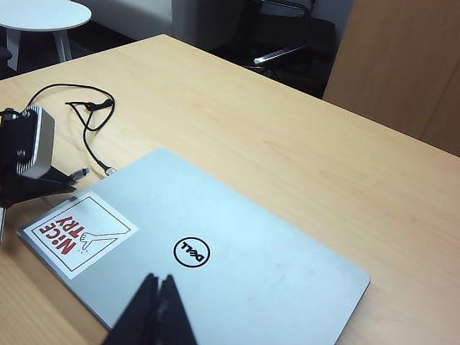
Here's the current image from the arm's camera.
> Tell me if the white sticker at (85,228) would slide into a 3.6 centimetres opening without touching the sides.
no
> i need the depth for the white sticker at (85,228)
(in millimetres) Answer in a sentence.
Along the camera's viewing axis, the white sticker at (85,228) is 432 millimetres out.
